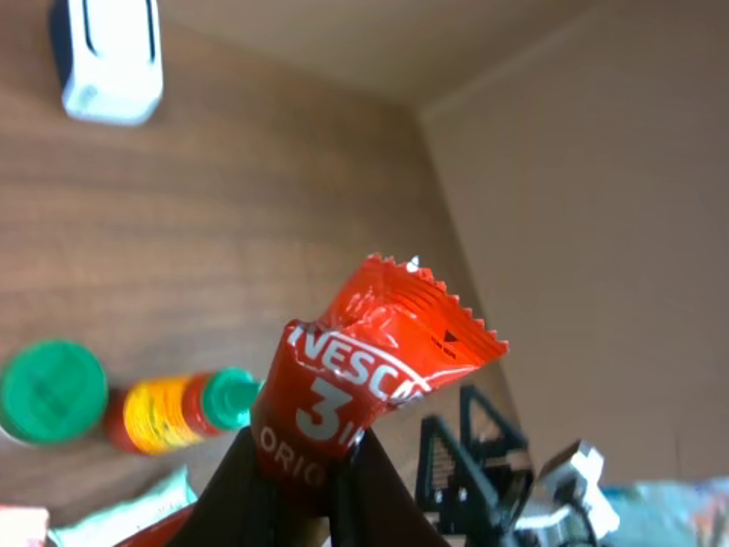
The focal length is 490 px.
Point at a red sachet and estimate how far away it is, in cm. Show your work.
Pixel: (397, 341)
Edges: (257, 450), (450, 295)
Size in the image = √((450 − 257)² + (450 − 295)²) = 248 px
Real size ≈ 4.0 cm
Depth = focal length × real size / size in the image = 490 × 4.0 / 248 = 7.9 cm
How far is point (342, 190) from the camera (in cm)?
76.3
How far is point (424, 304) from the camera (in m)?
0.077
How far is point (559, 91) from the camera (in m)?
0.864
